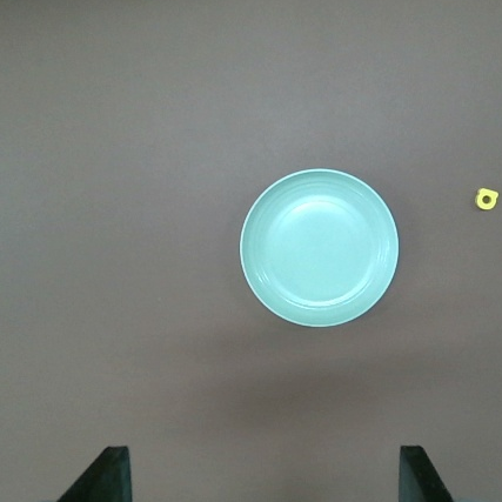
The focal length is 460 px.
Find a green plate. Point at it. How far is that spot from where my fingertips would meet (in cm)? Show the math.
Where the fingertips would meet: at (266, 456), depth ≈ 16.4 cm
Green plate: at (319, 243), depth ≈ 58.7 cm
Forward = object depth - fingertip depth = 58.7 - 16.4 = 42.3 cm
Right of the fingertips ≈ 4.1 cm
Down from the fingertips ≈ -11.4 cm
Total distance = sqrt(forward^2 + right^2 + down^2) = sqrt(42.3^2 + 4.1^2 + (-11.4)^2) = 44.0 cm
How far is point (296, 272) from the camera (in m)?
0.592
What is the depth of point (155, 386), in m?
0.627
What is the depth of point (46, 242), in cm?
59.8
